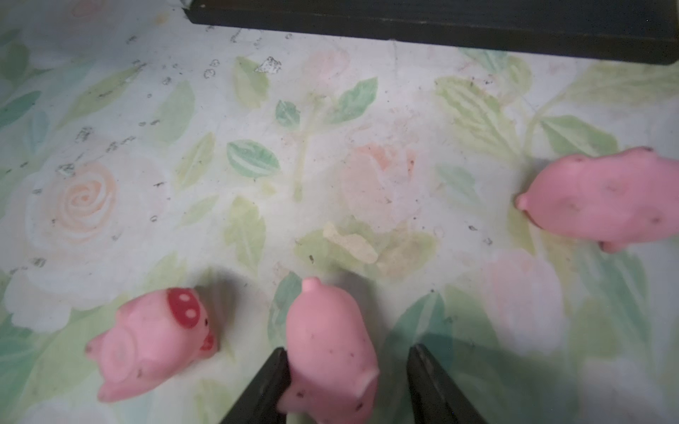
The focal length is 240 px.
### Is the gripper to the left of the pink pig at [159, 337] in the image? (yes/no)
No

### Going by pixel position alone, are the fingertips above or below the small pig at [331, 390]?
Above

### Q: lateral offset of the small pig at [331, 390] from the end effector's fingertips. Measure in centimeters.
0.4 cm left

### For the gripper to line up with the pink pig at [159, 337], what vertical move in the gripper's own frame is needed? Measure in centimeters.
1.5 cm up

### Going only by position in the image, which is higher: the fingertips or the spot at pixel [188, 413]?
The fingertips

